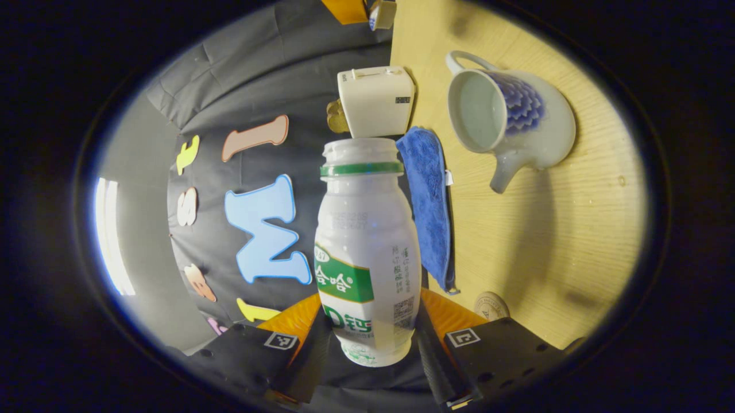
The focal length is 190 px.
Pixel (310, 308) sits 4 inches from the camera.
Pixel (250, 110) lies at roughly 22 inches from the camera.
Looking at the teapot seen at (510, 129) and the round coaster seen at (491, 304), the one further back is the round coaster.
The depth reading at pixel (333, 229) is 3 inches.
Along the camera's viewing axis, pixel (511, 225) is 6 inches out.
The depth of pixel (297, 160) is 21 inches.
